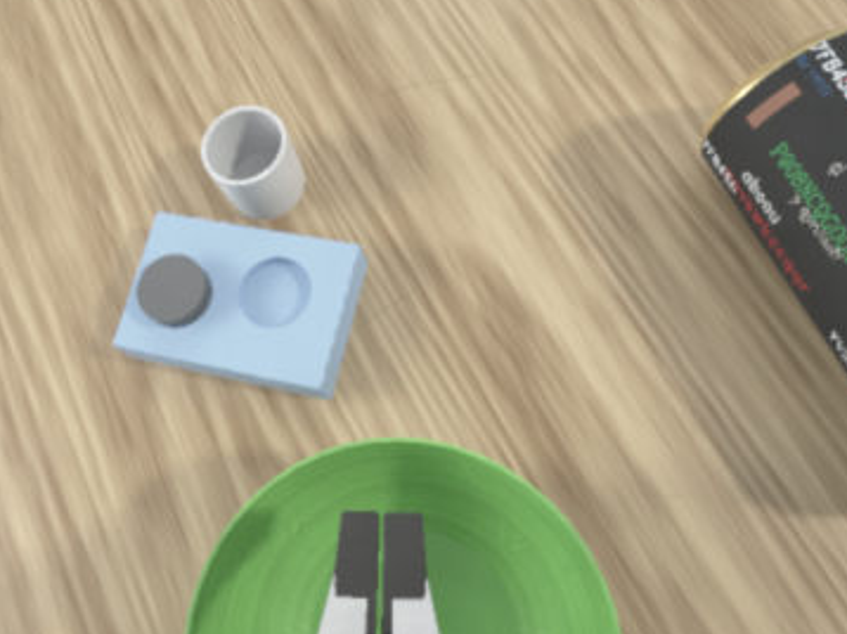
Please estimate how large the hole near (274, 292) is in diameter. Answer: 26 millimeters
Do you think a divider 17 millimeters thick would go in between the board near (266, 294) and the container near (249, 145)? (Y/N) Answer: N
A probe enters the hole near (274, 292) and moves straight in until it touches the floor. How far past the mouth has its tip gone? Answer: 5 millimeters
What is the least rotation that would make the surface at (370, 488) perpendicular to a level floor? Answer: 34 deg
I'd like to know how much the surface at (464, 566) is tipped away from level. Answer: 0 deg
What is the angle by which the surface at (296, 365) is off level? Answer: 0 deg
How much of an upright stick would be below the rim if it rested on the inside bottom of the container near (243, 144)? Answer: 25 millimeters
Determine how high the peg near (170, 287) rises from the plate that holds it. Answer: 7 millimeters
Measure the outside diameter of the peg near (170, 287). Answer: 25 millimeters
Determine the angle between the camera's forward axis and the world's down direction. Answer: 20 deg
